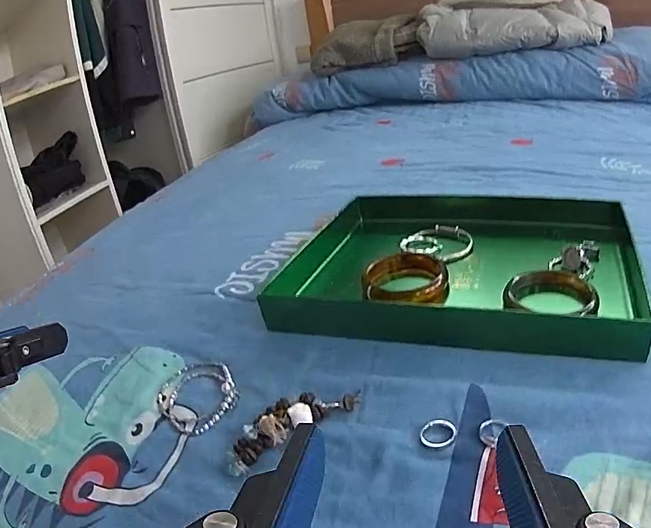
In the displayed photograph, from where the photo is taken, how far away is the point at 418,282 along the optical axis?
1.308 ft

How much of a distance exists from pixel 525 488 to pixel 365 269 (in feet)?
1.116

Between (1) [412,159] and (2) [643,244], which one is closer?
(2) [643,244]

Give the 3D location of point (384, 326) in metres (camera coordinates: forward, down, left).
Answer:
(0.334, 0.046, -0.043)

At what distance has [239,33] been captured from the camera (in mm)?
1849

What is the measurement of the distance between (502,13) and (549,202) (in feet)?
3.603

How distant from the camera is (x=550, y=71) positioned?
3.821ft

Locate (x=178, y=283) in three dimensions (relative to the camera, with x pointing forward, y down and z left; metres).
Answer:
(0.527, 0.020, 0.174)

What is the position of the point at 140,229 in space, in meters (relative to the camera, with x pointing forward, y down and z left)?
(0.802, -0.068, 0.342)

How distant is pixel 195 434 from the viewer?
0.308 metres

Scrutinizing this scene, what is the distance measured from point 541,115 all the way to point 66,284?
1.068 m

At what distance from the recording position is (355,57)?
1.420m

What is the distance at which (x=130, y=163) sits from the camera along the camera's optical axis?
71.04 inches

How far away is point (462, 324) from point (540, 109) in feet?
3.310

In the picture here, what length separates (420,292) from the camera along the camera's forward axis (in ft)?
1.199

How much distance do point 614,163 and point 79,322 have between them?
81.5 centimetres

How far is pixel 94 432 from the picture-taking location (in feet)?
1.105

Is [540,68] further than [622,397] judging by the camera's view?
Yes

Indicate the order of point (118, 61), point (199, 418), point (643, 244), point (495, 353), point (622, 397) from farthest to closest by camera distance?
point (118, 61), point (643, 244), point (199, 418), point (495, 353), point (622, 397)

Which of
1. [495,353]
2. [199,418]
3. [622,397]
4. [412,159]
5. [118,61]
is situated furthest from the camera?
[118,61]

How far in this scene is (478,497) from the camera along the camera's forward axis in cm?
20.8

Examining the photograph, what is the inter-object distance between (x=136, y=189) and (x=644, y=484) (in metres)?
1.791
